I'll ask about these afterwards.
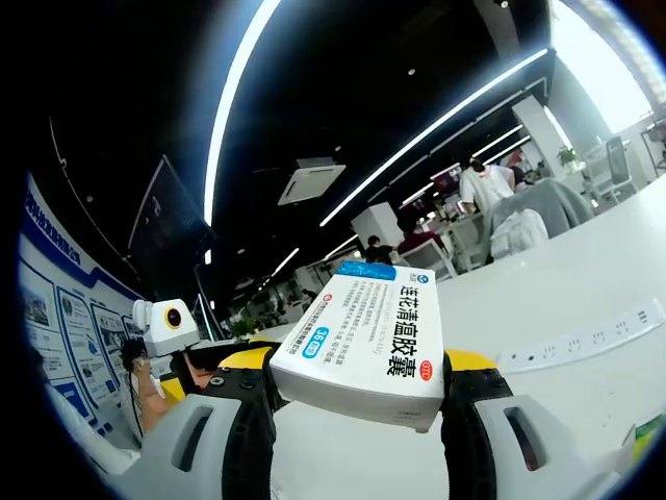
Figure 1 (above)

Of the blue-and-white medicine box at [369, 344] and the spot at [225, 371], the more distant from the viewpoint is the blue-and-white medicine box at [369, 344].
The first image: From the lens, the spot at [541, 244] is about 58.1 centimeters away.
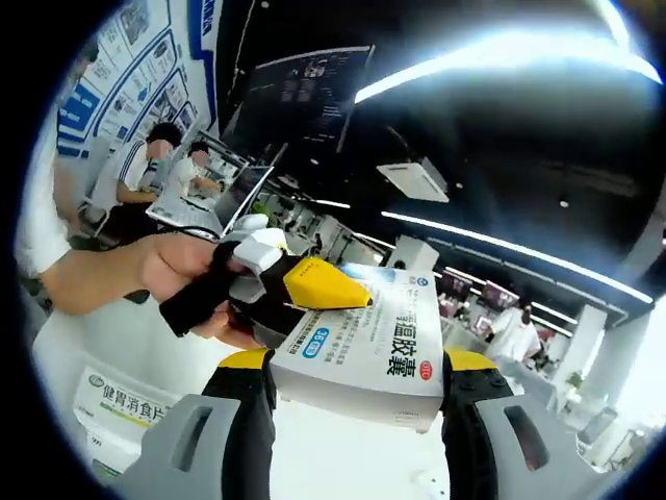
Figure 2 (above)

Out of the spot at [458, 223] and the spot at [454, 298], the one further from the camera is the spot at [458, 223].
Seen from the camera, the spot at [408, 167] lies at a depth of 295.1 centimeters.
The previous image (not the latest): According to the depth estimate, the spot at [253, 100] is 162.0 centimeters from the camera.
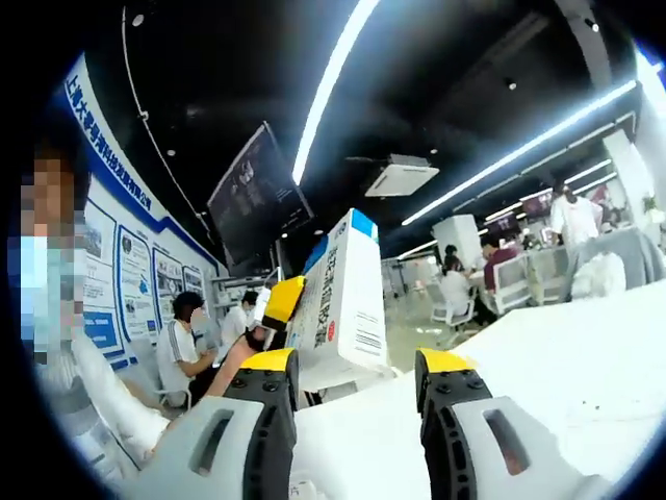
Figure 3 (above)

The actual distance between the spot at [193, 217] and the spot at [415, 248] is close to 505.7 centimeters.
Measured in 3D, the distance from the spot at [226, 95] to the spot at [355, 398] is 239.6 centimeters.
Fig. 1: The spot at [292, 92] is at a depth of 178.0 centimeters.
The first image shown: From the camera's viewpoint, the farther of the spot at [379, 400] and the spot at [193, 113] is the spot at [193, 113].
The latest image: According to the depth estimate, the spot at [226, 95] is 140.5 centimeters from the camera.
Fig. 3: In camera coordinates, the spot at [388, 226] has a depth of 537.4 centimeters.
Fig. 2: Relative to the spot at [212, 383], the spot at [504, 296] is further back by 250.6 centimeters.
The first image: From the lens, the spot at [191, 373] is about 19.4 centimeters away.
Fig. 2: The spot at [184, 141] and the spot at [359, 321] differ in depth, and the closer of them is the spot at [359, 321].
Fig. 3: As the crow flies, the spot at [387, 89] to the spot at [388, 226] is 374.8 centimeters.
